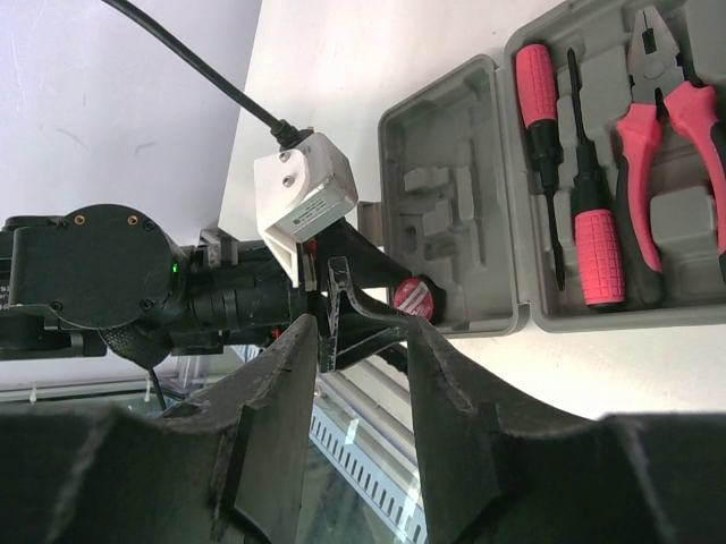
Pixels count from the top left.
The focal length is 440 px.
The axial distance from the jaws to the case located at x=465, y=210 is 16 centimeters.
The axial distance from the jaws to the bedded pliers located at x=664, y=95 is 14 centimeters.
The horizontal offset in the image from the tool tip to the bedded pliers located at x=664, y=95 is 16 centimeters right.
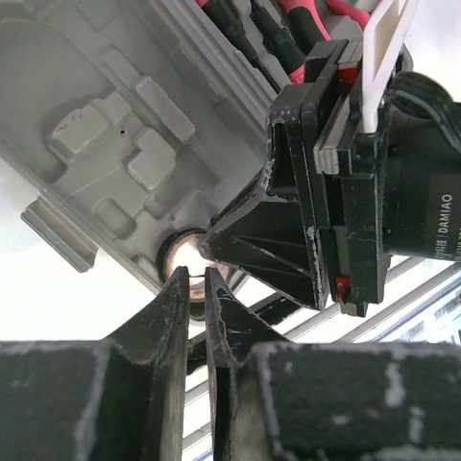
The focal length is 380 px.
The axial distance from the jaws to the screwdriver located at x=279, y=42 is 16 centimeters.
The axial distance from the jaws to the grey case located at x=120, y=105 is 10 centimeters.
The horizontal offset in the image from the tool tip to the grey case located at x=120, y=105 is 4 centimeters left.
